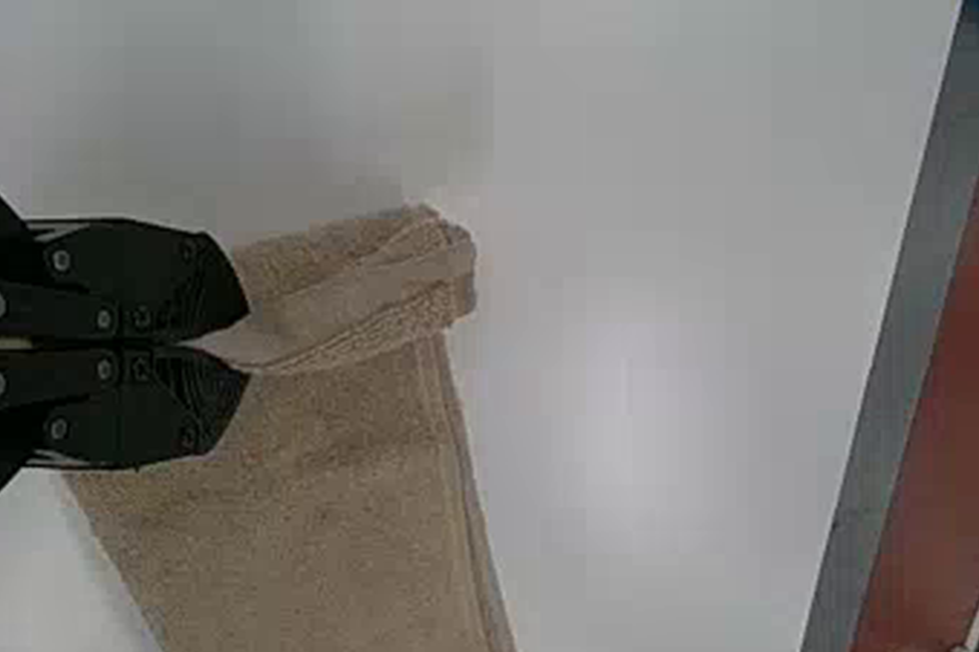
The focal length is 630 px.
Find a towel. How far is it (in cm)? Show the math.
Location: (296, 546)
Edge pixels: (77, 493), (467, 448)
Size in the image = sqrt((467 - 77)^2 + (493 - 448)^2) = 393 px
True size: about 17.7 cm
Distance = focal length * true size / size in the image = 630 * 17.7 / 393 = 28.4 cm
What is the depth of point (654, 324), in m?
0.353
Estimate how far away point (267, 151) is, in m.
0.245
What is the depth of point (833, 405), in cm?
43.6
